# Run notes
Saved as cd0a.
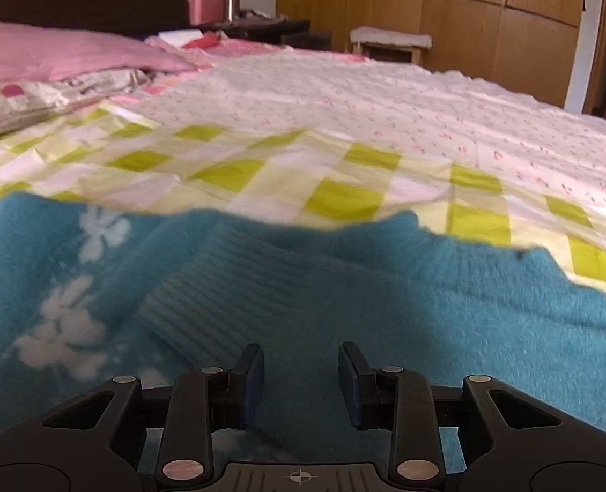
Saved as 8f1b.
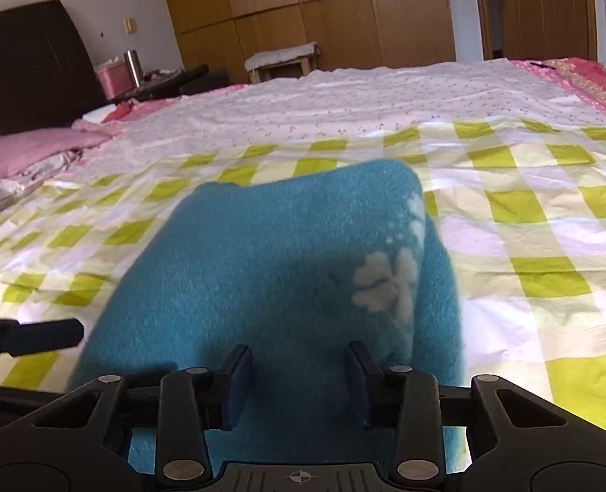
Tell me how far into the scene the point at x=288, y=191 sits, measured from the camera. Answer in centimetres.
~30.0 cm.
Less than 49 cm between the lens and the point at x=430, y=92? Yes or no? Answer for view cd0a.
No.
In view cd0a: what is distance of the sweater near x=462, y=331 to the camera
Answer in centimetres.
~19.0 cm.
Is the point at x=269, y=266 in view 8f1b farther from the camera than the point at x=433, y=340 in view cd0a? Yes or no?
Yes.
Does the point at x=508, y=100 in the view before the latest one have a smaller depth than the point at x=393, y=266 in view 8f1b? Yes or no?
No.
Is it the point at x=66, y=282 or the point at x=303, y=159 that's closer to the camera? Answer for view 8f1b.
The point at x=66, y=282.
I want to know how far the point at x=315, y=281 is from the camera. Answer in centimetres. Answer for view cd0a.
~20.8 cm.
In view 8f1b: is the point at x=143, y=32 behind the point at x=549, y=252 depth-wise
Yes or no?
Yes.
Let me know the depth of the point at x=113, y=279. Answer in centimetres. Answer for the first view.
~20.8 cm.
